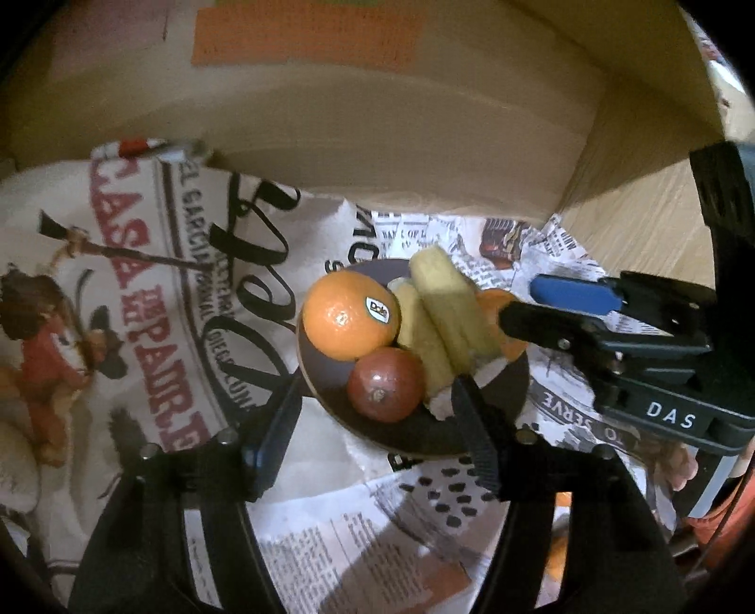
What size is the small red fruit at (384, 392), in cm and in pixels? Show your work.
True size ≈ 4.6 cm
Endpoints: (375, 420), (399, 348)
Apparent size = √((399 - 375)² + (420 - 348)²) = 76 px
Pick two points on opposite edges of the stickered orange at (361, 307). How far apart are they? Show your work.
True size ≈ 6.5 cm
Endpoints: (305, 332), (392, 294)
Apparent size = √((392 - 305)² + (332 - 294)²) = 95 px
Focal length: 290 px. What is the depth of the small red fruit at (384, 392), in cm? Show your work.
Distance = focal length × true size / apparent size = 290 × 4.6 / 76 = 17.6 cm
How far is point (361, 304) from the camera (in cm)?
18.2
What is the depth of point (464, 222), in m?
0.373
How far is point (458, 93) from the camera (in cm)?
24.3
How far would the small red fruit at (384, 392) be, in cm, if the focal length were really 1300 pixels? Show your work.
Distance = focal length × true size / apparent size = 1300 × 4.6 / 76 = 78.7 cm
